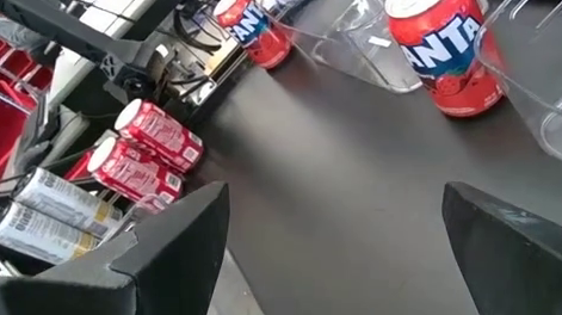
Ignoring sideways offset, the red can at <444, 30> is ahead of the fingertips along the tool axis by 19 centimetres.
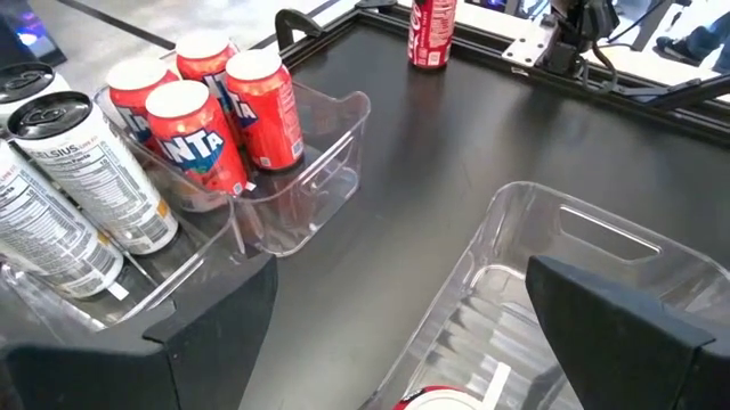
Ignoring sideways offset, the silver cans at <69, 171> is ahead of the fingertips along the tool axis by 17 centimetres.
